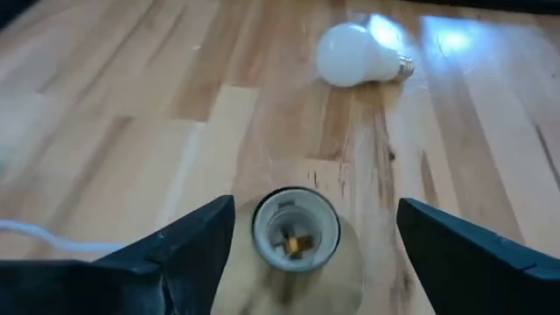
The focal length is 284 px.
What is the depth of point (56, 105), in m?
0.267
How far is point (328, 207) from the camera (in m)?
0.134
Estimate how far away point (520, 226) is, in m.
0.217
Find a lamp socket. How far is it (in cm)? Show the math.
Pixel: (295, 229)
Edge pixels: (251, 229), (339, 229)
Apparent size = 339 - 251 = 88 px
Physical size: about 4.0 cm
Depth = focal length * physical size / apparent size = 284 * 4.0 / 88 = 12.9 cm
